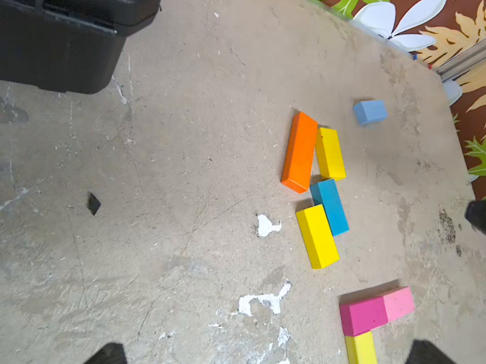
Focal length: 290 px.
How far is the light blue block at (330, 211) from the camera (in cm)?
31.6
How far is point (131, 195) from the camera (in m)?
0.230
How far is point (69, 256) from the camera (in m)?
0.197
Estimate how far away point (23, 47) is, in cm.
16.8
